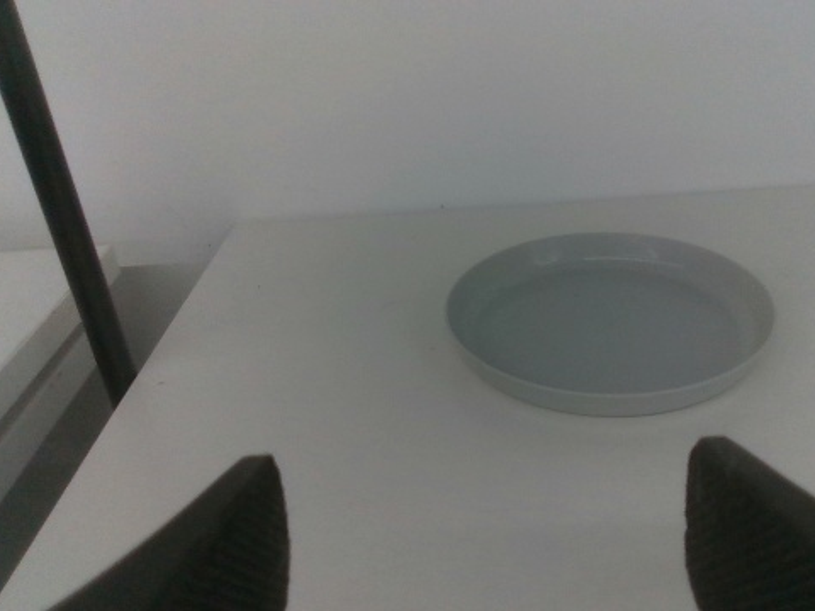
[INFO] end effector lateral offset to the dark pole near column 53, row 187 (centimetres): left 21
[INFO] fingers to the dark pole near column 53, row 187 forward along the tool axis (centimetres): 29
